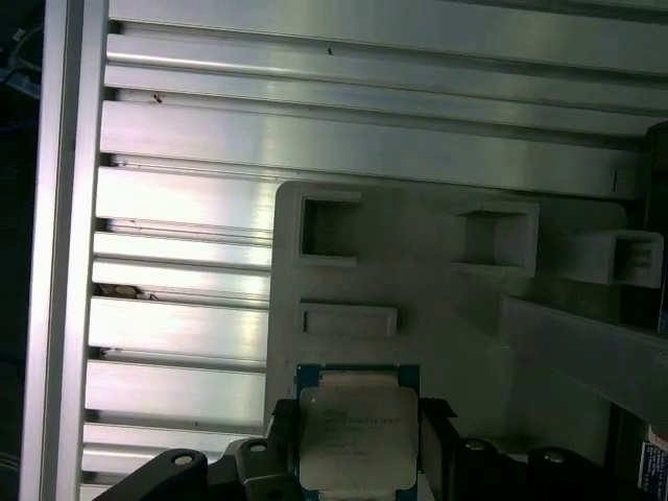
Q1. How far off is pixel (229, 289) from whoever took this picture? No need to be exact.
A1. ~254mm

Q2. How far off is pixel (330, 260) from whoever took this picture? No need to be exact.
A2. ~209mm

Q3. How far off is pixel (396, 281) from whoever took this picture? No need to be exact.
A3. ~249mm

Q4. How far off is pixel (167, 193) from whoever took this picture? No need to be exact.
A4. ~251mm

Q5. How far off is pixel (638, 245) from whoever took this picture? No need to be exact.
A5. ~222mm

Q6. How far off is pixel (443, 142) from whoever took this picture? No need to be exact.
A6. ~252mm

